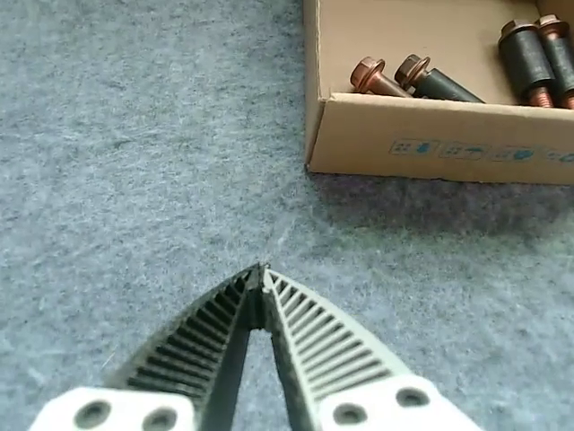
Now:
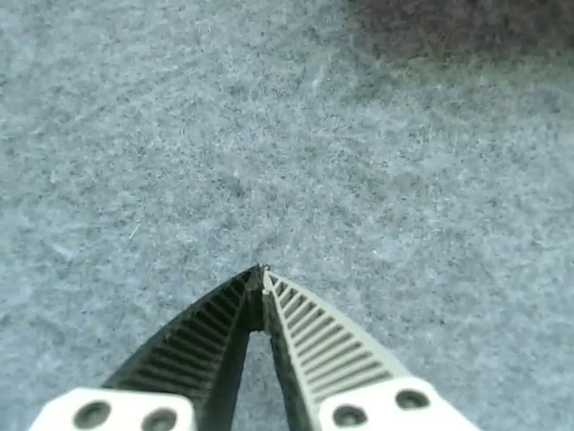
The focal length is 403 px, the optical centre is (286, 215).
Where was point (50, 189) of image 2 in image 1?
[35, 316]
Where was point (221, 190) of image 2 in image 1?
hidden
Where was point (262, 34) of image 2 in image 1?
[241, 199]
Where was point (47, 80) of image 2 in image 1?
[52, 219]
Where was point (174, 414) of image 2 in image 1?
on the gripper
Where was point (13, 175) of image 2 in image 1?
[2, 301]
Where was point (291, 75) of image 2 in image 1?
[262, 232]
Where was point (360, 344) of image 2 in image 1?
on the gripper
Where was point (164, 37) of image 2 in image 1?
[160, 194]
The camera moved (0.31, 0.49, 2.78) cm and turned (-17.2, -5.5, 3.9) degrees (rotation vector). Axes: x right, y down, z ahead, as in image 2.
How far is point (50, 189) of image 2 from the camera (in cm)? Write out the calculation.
Match in image 1: (35, 316)
Lens distortion: small
Without the rotation = (35, 316) rotated by (17.2, 5.5, -3.9) degrees = (96, 205)
Shift in x = 96 - 50 = 46 px
Pixels from centre = 96 - 286 = -190 px
Depth = (focal length × move right - pixels from centre × move ahead) / shift = (403 × 0.31 - (-190) × 2.78) / 46 = (124.93 - (-528.2)) / 46 = 653.13 / 46 = 14.2 cm
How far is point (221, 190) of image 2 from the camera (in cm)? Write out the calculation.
Match in image 1: hidden, so can't triangulate
Estimated depth ≈ 14.3 cm
